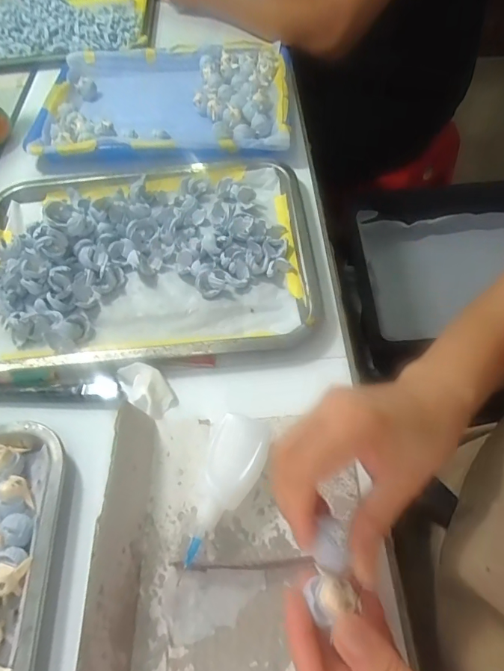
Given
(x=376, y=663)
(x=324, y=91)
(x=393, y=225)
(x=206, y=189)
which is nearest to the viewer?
(x=376, y=663)

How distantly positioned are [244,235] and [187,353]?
0.15 metres

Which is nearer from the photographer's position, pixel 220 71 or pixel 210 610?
pixel 210 610

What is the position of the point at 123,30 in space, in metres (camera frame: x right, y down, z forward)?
(-0.198, -0.469, 0.688)

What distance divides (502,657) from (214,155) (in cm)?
52.2

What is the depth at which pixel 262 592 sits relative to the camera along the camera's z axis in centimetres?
29.2

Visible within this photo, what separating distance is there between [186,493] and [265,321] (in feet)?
0.55

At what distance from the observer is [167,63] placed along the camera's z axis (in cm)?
66.6

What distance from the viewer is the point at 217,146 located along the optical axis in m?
0.55

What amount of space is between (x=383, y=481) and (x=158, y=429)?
18.7 cm

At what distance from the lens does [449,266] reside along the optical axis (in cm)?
79.0

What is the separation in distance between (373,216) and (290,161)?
0.958ft

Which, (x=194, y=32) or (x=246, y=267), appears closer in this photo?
(x=246, y=267)

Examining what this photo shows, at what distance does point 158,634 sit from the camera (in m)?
0.28

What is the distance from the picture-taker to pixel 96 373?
38.8 centimetres

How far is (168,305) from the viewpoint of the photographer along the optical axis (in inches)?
16.97

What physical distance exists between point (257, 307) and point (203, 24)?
26.83 inches

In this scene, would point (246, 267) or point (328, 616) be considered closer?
point (328, 616)

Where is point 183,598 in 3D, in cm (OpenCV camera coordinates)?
(-4.5, 17.1, 29.2)

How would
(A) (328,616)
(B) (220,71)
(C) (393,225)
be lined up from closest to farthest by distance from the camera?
(A) (328,616) < (B) (220,71) < (C) (393,225)

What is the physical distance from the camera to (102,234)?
0.46m

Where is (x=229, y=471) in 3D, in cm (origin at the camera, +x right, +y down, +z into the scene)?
(-1.6, 9.5, 31.2)

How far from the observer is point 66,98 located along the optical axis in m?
0.60
